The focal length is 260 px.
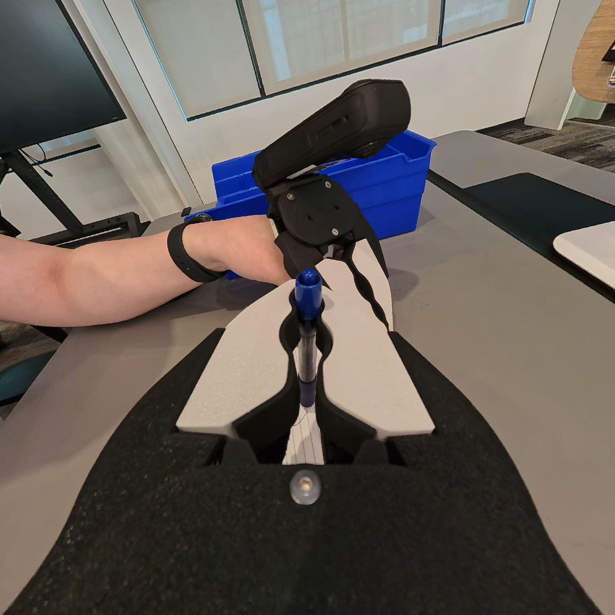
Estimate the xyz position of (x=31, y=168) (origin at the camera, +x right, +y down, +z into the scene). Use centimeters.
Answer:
(-141.5, -71.3, 132.1)

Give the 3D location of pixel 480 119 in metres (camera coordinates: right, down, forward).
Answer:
(1.705, -1.850, 2.541)

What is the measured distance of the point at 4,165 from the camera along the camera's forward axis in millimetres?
1270

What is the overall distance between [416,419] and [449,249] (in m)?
0.292

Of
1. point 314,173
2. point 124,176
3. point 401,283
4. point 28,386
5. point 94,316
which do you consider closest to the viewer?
point 314,173

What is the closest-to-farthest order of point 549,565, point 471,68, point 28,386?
point 549,565, point 28,386, point 471,68

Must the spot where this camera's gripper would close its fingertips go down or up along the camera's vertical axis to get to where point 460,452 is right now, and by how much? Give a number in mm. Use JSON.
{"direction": "down", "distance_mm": 43}

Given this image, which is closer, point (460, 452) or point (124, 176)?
point (460, 452)

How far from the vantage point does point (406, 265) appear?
30.0 centimetres

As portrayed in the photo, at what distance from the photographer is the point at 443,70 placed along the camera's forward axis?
2.260m

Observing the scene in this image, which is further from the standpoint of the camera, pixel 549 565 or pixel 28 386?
pixel 28 386

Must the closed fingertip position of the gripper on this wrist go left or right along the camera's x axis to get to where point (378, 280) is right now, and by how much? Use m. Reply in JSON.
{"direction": "right", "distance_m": 0.060}

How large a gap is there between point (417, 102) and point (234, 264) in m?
3.039

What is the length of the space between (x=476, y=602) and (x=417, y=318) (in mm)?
222

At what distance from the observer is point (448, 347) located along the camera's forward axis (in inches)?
8.44

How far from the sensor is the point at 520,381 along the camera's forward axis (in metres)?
0.183

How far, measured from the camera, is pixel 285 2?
6.313ft

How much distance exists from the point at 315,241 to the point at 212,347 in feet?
0.417

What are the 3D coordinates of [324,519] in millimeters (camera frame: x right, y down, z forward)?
(3, 37, 45)

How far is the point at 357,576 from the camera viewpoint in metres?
0.039

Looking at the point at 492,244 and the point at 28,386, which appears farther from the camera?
the point at 28,386

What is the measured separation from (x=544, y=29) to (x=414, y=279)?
3530 mm

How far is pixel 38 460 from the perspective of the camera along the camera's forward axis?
22.5cm

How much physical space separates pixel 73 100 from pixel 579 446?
71.22 inches

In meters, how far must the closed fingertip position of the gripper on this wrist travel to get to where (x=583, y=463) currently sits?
0.185

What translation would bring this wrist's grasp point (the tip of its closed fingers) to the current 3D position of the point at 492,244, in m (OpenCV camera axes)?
(0.210, -0.061, 0.150)

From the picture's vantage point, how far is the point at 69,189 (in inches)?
96.03
